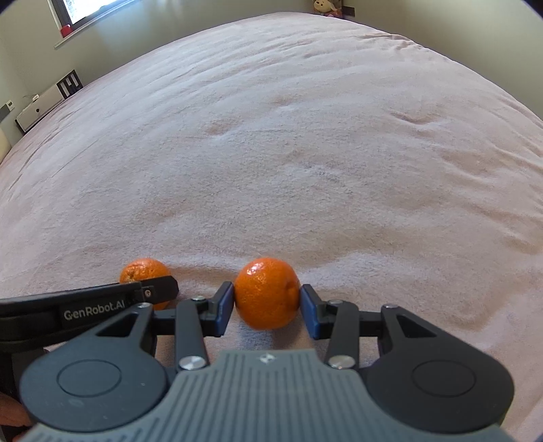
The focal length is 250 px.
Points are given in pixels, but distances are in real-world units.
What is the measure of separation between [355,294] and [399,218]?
3.22 inches

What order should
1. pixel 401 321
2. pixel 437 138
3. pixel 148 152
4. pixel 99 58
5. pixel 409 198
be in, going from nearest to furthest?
pixel 401 321 → pixel 409 198 → pixel 437 138 → pixel 148 152 → pixel 99 58

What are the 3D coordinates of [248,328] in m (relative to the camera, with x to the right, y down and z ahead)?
(-0.015, 0.072, 0.176)

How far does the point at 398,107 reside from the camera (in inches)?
11.86

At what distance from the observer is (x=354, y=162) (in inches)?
9.80

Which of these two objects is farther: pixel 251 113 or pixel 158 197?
pixel 251 113

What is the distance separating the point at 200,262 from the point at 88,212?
0.23 meters

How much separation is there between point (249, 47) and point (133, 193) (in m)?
0.56

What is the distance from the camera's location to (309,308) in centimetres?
11.0

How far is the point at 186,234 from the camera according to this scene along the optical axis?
23.6cm

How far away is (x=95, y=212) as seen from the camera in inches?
11.60

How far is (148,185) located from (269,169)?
0.16 metres

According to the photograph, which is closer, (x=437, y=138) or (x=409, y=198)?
(x=409, y=198)

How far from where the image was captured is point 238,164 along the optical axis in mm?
279

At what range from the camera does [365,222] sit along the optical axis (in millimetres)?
206

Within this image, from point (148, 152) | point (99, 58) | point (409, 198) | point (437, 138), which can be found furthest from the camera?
point (99, 58)

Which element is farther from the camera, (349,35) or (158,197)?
(349,35)

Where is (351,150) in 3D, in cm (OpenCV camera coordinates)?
(9.1, -8.7, 26.1)

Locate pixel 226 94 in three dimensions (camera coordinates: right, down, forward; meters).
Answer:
(-0.074, -0.239, 0.404)

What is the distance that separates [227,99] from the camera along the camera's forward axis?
38.9 centimetres

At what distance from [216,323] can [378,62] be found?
560 millimetres

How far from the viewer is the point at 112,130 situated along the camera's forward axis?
443 millimetres

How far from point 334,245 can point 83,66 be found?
7.409 ft
